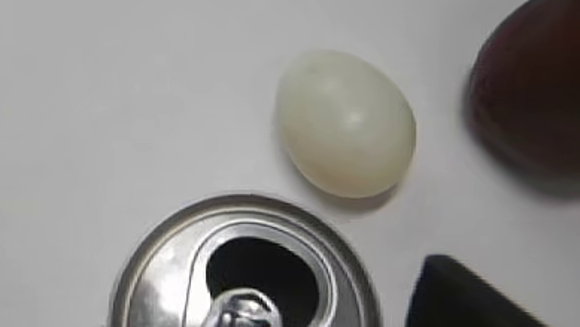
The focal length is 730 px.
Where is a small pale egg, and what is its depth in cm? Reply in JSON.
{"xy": [345, 124], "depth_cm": 22.8}
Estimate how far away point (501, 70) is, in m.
0.235
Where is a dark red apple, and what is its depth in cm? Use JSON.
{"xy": [579, 69], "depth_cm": 21.1}
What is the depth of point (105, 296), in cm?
26.3
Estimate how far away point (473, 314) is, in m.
0.098
